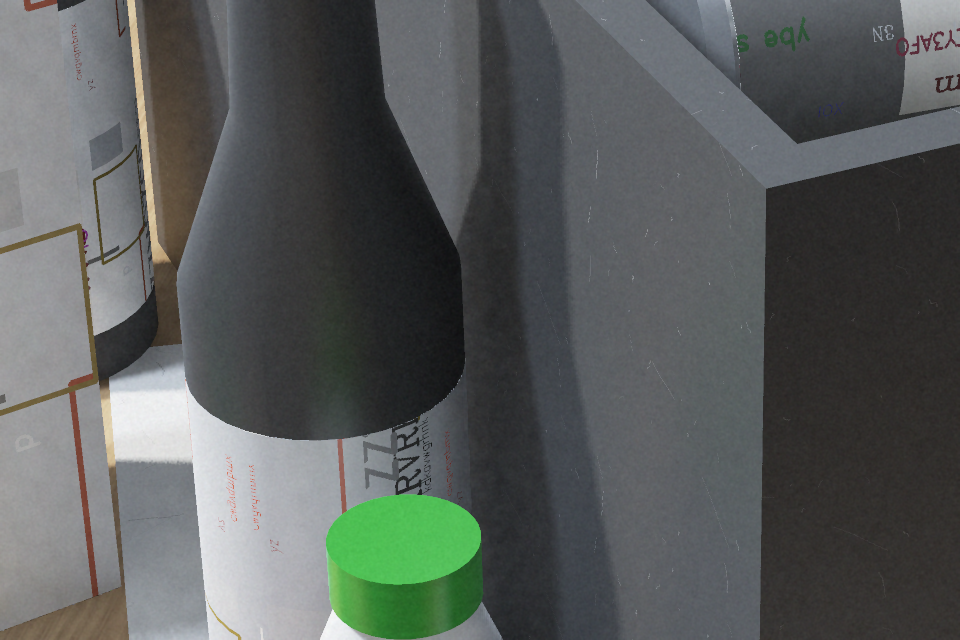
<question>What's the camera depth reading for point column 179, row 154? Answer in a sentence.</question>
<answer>Point column 179, row 154 is at a depth of 93.5 centimeters.</answer>
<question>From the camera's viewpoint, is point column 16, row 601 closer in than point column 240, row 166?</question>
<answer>No</answer>
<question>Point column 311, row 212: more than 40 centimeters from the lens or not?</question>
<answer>Yes</answer>
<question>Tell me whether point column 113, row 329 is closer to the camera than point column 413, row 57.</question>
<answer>No</answer>
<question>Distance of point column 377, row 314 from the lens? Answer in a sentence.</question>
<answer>Point column 377, row 314 sits 67.2 centimeters from the camera.</answer>
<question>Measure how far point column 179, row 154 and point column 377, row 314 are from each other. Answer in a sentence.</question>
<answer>As the crow flies, point column 179, row 154 to point column 377, row 314 is 27.5 centimeters.</answer>
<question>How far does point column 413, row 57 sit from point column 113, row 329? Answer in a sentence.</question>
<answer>distance from point column 113, row 329 to point column 413, row 57 is roughly 22.7 centimeters</answer>
